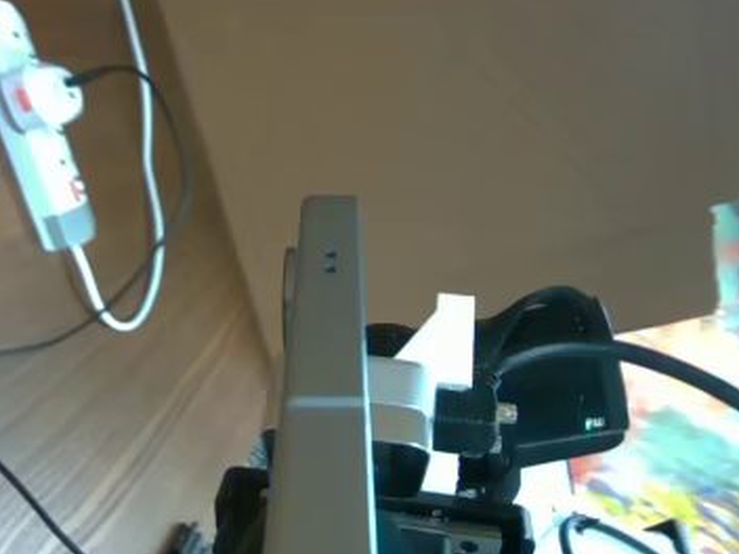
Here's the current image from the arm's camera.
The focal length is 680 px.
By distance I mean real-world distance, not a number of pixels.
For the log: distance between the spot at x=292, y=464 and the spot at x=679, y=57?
921 millimeters
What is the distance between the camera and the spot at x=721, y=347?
2495 millimeters
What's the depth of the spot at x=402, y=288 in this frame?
994 millimeters
